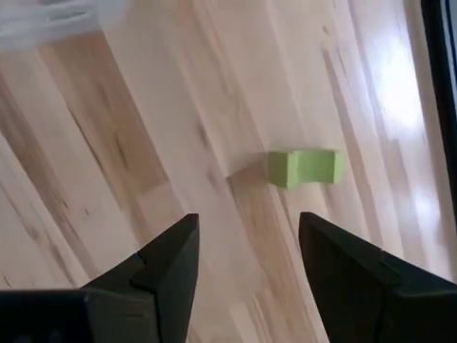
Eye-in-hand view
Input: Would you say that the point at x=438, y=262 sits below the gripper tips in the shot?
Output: yes
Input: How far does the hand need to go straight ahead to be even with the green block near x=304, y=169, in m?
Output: 0.17 m
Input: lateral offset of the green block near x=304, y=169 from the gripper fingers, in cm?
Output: 6 cm to the right
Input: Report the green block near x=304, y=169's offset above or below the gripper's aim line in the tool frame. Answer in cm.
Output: 4 cm down
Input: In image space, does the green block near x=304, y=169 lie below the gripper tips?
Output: no
